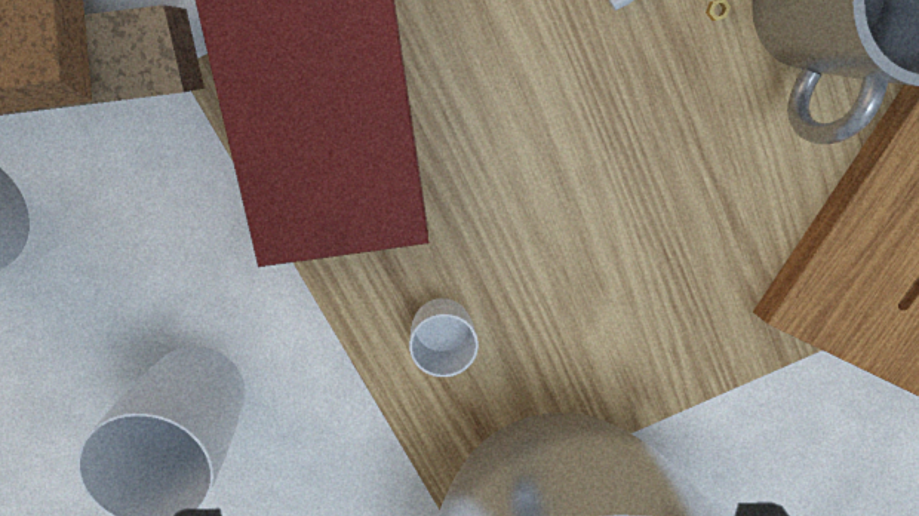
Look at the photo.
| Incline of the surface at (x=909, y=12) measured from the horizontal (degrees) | 87 |
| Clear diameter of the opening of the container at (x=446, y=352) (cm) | 3.5 |
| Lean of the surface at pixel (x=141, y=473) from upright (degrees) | 2 |
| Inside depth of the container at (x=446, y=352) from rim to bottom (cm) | 2.8 |
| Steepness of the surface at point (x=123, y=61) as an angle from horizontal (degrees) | 0 |
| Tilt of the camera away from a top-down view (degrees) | 17 |
